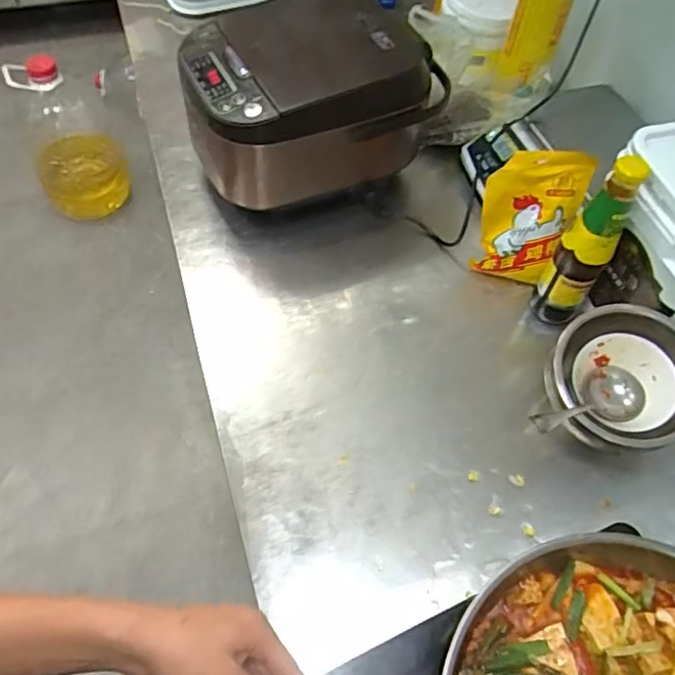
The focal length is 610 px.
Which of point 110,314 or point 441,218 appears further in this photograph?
point 110,314

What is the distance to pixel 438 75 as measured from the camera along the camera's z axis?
0.937 m

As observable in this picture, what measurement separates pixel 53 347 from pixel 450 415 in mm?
1249

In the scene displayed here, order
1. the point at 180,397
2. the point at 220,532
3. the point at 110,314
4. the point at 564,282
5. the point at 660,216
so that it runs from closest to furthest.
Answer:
the point at 660,216 → the point at 564,282 → the point at 220,532 → the point at 180,397 → the point at 110,314

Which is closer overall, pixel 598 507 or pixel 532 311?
pixel 598 507

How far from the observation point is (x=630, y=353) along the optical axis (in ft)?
2.486

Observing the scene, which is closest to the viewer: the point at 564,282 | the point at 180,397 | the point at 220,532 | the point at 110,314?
the point at 564,282

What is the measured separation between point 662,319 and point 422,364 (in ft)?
0.965

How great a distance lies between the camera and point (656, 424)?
0.709 metres

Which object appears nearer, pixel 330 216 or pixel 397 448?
pixel 397 448

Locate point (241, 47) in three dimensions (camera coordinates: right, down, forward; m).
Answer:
(-0.133, -0.405, 0.846)

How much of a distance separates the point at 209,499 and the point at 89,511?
0.285 metres

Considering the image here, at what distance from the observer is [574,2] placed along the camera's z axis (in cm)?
90.9

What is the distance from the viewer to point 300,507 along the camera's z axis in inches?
28.11

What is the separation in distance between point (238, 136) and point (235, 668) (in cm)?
63.4

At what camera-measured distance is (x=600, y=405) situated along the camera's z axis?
0.766 meters

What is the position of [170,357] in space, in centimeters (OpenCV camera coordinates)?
(-44.2, 5.3, 160.0)

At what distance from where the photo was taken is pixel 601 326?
72.8 centimetres

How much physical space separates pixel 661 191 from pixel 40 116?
5.549 ft

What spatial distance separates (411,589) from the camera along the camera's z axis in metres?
0.671

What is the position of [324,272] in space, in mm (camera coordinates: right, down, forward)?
(-19, -97, 904)

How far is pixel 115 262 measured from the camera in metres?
1.853

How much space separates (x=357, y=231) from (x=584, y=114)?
431mm
